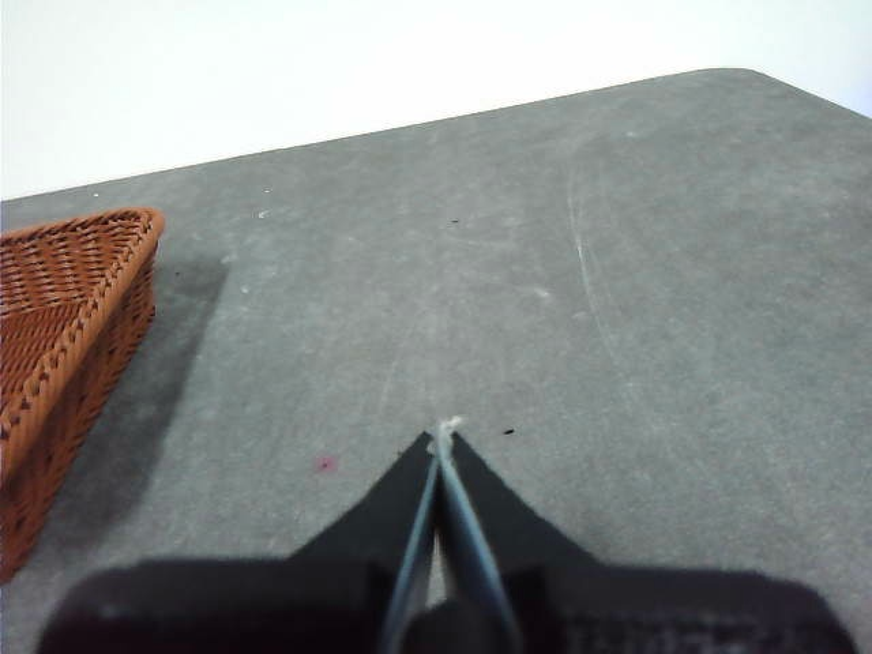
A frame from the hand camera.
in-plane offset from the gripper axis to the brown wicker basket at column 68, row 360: Left: 17.5 cm, down: 4.6 cm.
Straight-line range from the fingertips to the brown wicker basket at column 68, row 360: 23.2 cm.
